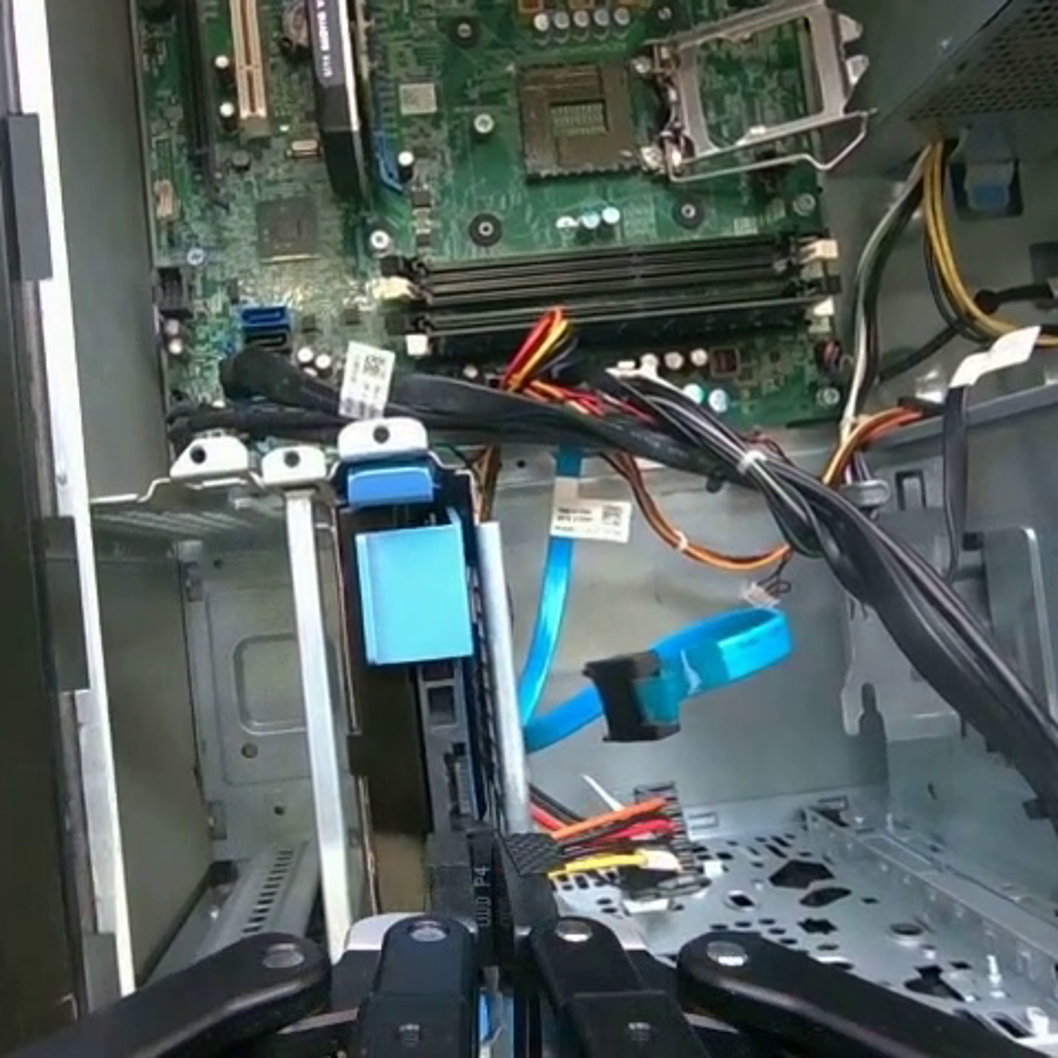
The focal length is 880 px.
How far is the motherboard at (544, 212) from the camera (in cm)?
32.0
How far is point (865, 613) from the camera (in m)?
0.276
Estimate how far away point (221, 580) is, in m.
0.324
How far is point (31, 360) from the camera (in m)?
0.160
